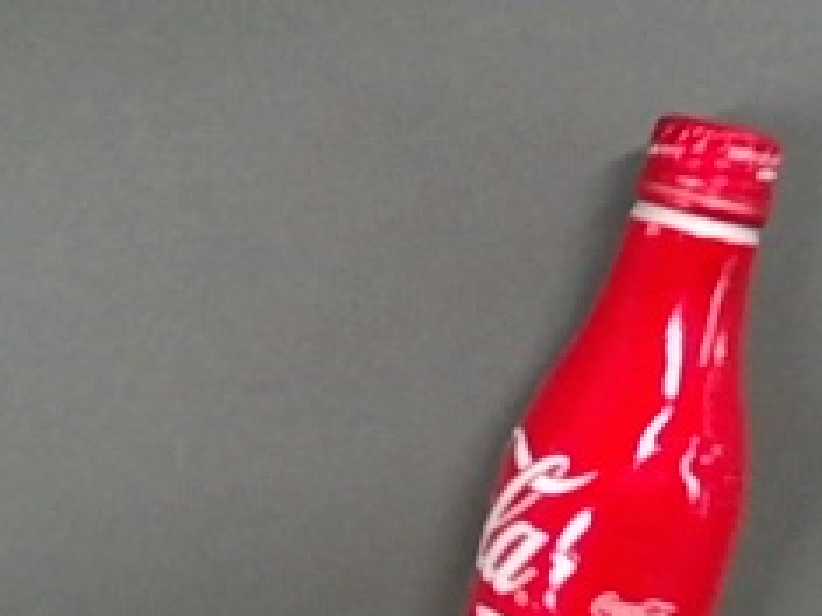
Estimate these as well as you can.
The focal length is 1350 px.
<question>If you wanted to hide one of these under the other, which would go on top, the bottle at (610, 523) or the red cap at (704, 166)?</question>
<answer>The bottle.</answer>
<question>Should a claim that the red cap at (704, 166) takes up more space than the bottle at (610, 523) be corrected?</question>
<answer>Yes.</answer>
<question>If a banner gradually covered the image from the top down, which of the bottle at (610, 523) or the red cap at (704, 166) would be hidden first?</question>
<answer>The red cap.</answer>
